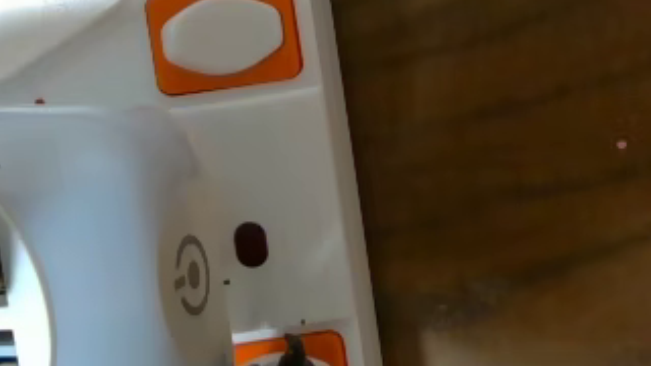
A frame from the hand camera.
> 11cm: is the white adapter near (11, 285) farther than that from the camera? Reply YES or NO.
NO.
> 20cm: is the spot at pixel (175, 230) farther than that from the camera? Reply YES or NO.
NO.
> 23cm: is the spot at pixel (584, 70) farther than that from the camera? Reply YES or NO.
NO.
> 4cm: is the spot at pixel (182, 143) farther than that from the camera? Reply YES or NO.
YES.
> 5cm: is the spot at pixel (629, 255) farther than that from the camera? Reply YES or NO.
YES.
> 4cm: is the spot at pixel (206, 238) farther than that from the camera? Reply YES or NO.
YES.
